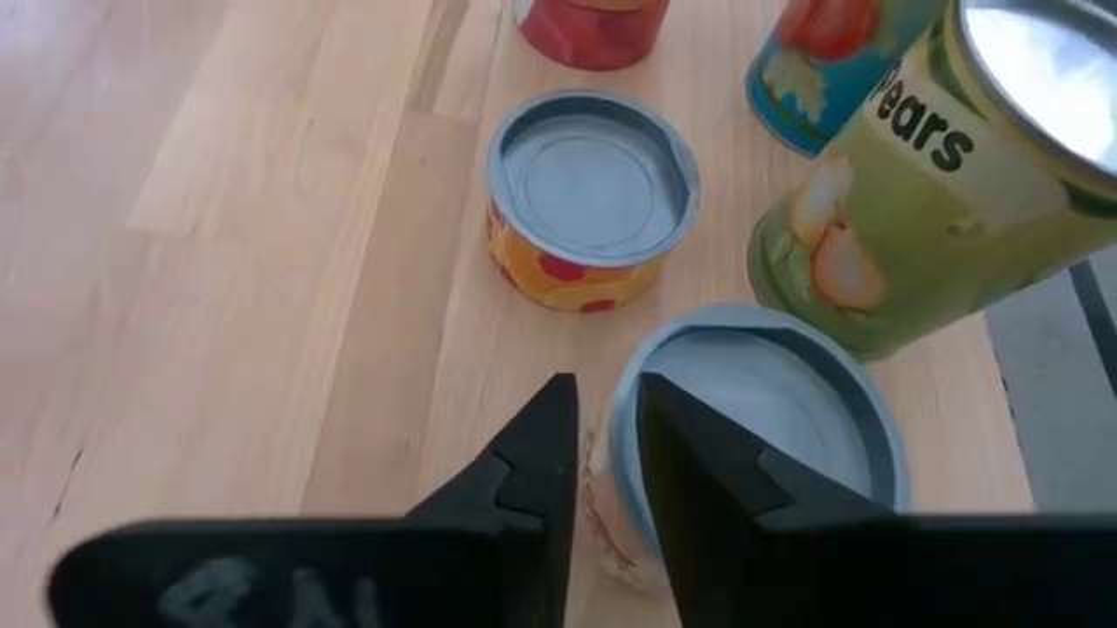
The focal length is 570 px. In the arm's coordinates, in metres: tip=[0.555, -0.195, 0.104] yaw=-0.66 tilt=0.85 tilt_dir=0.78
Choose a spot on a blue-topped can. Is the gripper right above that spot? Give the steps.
Blue-topped can: pixel (761, 405)
Spot straight below the gripper: (544, 502)
Offset right in the picture ~ 0.037 m
Offset up in the picture ~ 0.007 m
Picture right, in the arm's axes = (cos(yaw), sin(yaw)) = (cos(-0.66), sin(-0.66)) = (0.790, -0.613)
Picture up, in the arm's axes = (-sin(yaw), cos(yaw)) = (0.613, 0.790)
Move = offset right * picture right + offset up * picture up = 0.037 * (0.790, -0.613) + 0.007 * (0.613, 0.790) = (0.034, -0.017) m
Goal = tip + move = (0.555, -0.195) + (0.034, -0.017) = (0.589, -0.212) m
Length of the move = sqrt(0.034**2 + (-0.017)**2) = 0.038 m
Lined up (within 0.02 m)? 0.038 >= 0.02, so no
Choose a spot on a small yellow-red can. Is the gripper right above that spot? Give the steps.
Small yellow-red can: pixel (594, 203)
Spot straight below the gripper: (544, 502)
Offset right in the picture ~ 0.004 m
Offset up in the picture ~ 0.074 m
Picture right, in the arm's axes = (cos(yaw), sin(yaw)) = (cos(-0.66), sin(-0.66)) = (0.790, -0.613)
Picture up, in the arm's axes = (-sin(yaw), cos(yaw)) = (0.613, 0.790)
Move = offset right * picture right + offset up * picture up = 0.004 * (0.790, -0.613) + 0.074 * (0.613, 0.790) = (0.049, 0.056) m
Goal = tip + move = (0.555, -0.195) + (0.049, 0.056) = (0.604, -0.139) m
Length of the move = sqrt(0.049**2 + 0.056**2) = 0.074 m
Lined up (within 0.02 m)? 0.074 >= 0.02, so no
